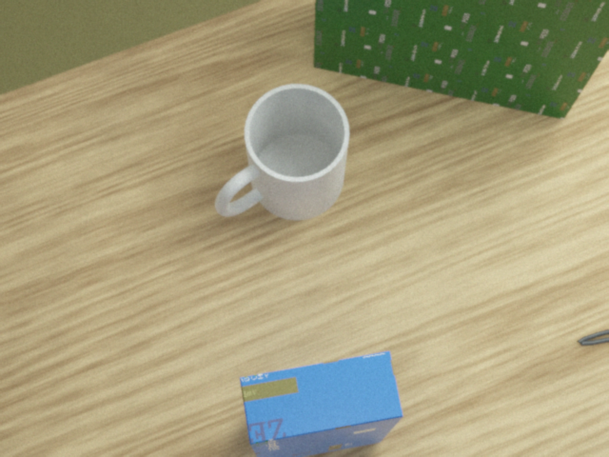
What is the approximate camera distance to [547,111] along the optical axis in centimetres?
81.2

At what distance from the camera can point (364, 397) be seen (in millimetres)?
583

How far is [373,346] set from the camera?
30.23 inches

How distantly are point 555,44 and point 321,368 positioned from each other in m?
0.291

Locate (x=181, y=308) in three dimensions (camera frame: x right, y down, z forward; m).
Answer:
(-0.093, 0.061, 0.775)

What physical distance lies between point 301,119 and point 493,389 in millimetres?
248

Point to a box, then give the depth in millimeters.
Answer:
(322,407), 581 millimeters

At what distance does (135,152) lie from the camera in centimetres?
81.0

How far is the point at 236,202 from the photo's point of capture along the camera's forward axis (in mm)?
768

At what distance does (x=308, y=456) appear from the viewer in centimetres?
74.5

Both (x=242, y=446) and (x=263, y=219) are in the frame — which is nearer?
(x=242, y=446)

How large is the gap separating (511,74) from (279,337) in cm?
26.2

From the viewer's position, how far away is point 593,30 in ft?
2.235

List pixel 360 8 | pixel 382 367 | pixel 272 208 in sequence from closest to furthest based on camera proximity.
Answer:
pixel 382 367
pixel 360 8
pixel 272 208

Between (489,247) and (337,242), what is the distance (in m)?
0.117

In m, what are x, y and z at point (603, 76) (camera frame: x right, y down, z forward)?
(0.242, -0.123, 0.831)

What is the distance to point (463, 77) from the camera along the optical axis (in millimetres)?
788

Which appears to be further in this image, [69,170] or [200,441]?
[69,170]
